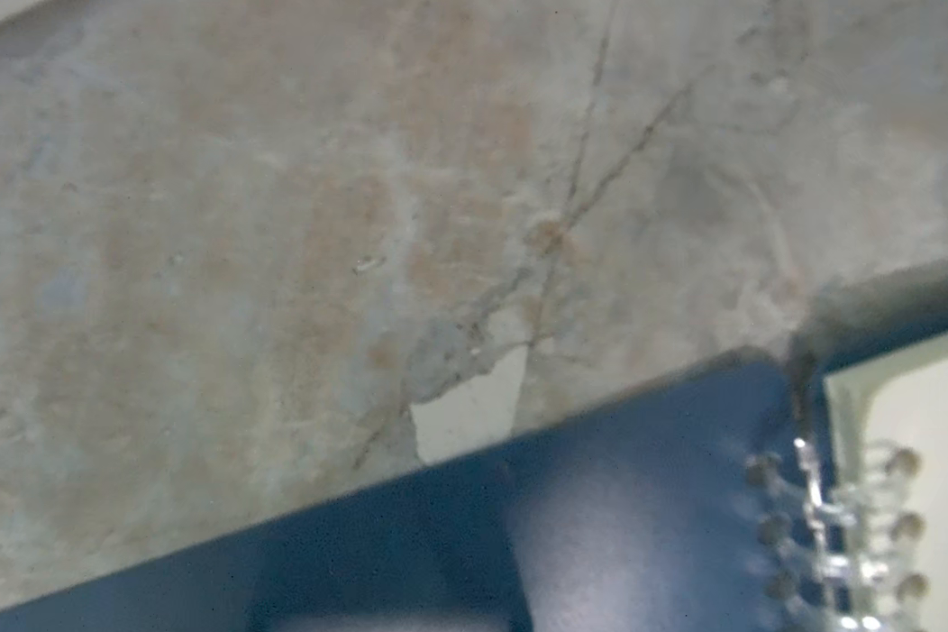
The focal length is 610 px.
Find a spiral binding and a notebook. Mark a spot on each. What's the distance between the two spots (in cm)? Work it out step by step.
Spiral binding: pixel (843, 536), depth ≈ 9.6 cm
Notebook: pixel (884, 597), depth ≈ 9.9 cm
Offset in the image plane ≈ 1.4 cm
Depth offset = 9.9 − 9.6 = 0.3 cm
Straight-line distance = √(offset in the image plane² + depth offset²) = √(1.4² + 0.3²) = 1.4 cm
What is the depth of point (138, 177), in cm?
7.9
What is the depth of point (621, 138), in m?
0.079
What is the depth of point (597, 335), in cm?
8.6
